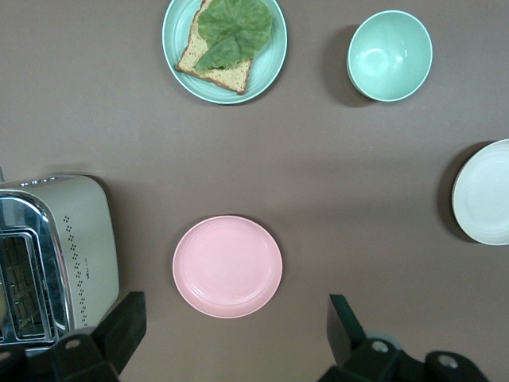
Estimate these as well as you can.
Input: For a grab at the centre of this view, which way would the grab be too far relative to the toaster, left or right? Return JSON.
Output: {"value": "right"}
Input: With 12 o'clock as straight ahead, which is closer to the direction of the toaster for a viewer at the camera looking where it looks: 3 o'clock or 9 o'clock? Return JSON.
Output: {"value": "9 o'clock"}
